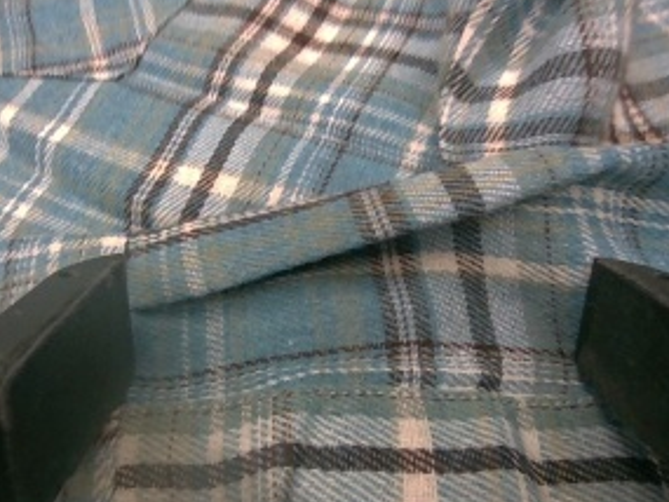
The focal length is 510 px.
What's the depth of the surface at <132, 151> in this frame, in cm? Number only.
8.9
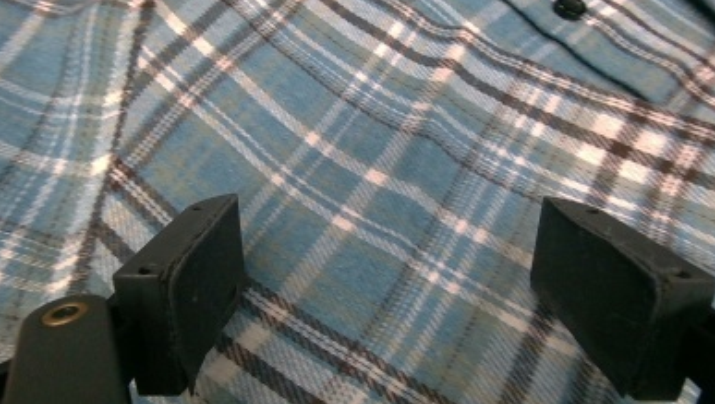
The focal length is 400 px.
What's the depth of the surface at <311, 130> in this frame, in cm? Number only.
11.6
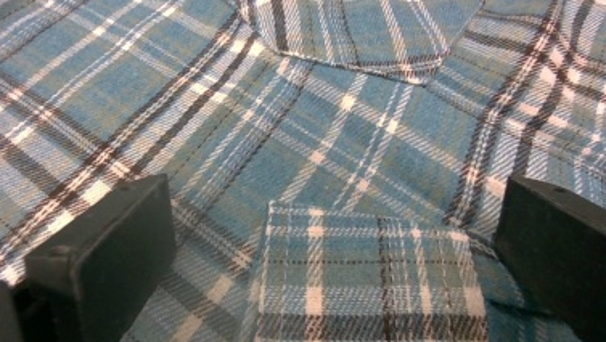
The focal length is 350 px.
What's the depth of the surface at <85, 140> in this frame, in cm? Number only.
8.3
